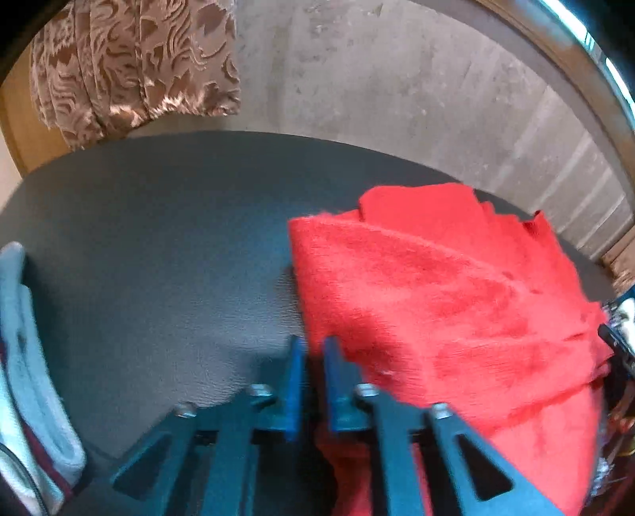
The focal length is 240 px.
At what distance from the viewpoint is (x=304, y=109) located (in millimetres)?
387

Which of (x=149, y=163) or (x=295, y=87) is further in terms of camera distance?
(x=295, y=87)

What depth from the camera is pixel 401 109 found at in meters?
0.354

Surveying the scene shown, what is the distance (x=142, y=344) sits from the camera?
0.482ft

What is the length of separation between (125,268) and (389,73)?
47.6 centimetres

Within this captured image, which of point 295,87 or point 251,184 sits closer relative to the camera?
point 251,184

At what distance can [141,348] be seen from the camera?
14.5cm

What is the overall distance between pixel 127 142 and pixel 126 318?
340 millimetres

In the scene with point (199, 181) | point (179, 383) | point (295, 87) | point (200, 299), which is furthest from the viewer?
point (295, 87)

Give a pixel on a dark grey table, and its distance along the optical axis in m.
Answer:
[158,246], 0.193 m

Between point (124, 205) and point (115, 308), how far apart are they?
139mm

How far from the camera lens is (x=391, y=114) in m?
0.367

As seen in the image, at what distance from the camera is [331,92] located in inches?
13.78

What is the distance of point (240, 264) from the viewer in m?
0.194

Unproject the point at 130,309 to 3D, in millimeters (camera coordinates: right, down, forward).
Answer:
(-154, 31, 159)

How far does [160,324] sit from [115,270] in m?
0.086

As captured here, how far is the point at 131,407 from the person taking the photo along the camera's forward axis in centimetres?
12.0

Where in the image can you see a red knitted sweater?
(444, 317)

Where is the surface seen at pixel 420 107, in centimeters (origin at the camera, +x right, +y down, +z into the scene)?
(19.8, -30.7, 33.9)
